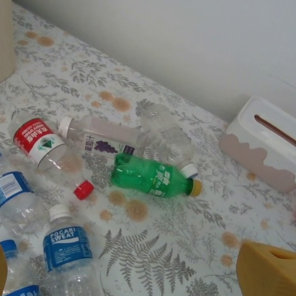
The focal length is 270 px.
how far r the fingers from the loose plastic bottles @ <66, 255>
(Unit: cm) roughly 27.4 centimetres
